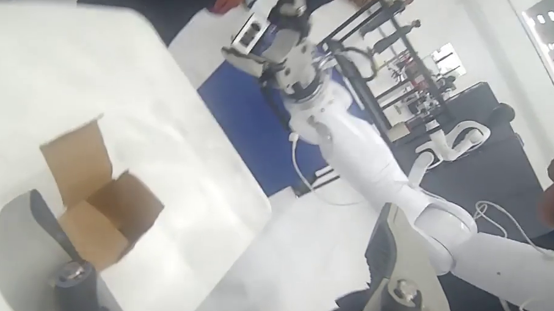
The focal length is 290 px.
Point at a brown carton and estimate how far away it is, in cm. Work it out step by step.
Location: (107, 216)
Endpoints: (52, 141), (133, 245)
Span in pixels = sqrt((133 - 52)^2 + (245 - 141)^2) = 132 px
Real span: about 14.5 cm
Distance = focal length * real span / span in pixels = 290 * 14.5 / 132 = 31.9 cm
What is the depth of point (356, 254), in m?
2.48
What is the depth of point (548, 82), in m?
4.58
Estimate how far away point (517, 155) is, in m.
3.41
